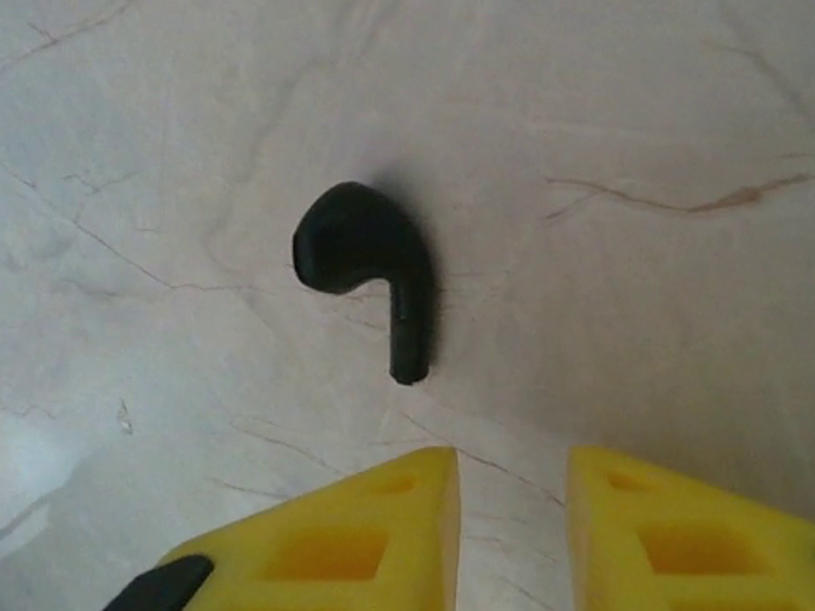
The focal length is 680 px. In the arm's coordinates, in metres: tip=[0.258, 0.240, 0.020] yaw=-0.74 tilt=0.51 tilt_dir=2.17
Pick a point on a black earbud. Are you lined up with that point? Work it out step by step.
Black earbud: pixel (356, 238)
Spot straight below the gripper: (542, 441)
Offset right in the image ≈ -0.023 m
Offset up in the image ≈ 0.031 m
Image right, in the arm's axes = (cos(yaw), sin(yaw)) = (cos(-0.74), sin(-0.74)) = (0.738, -0.674)
Image up, in the arm's axes = (-sin(yaw), cos(yaw)) = (0.674, 0.738)
Move = offset right × image right + offset up × image up = -0.023 × (0.738, -0.674) + 0.031 × (0.674, 0.738) = (0.004, 0.038) m
New position = tip + move = (0.258, 0.240) + (0.004, 0.038) = (0.262, 0.278) m
Distance to move = √(0.004² + 0.038²) = 0.038 m
Lined up (within 0.02 m)? 0.038 ≥ 0.02, so no
